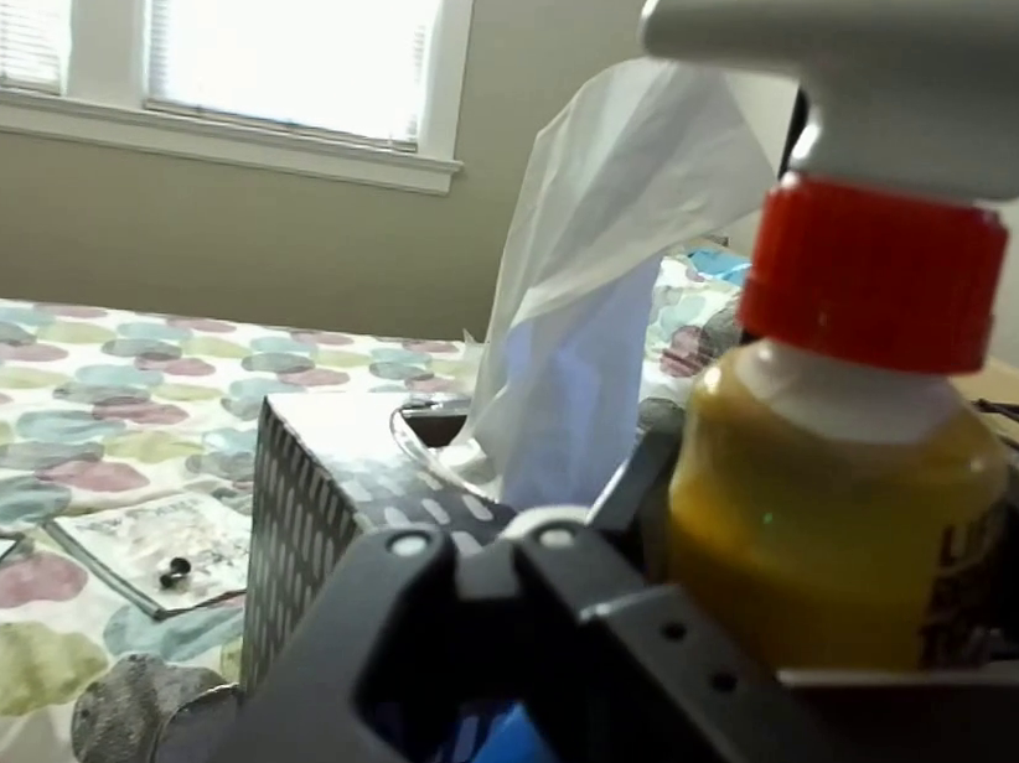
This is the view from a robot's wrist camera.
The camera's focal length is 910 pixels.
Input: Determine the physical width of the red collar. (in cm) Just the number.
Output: 2.2
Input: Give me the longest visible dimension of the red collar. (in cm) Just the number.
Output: 3.2
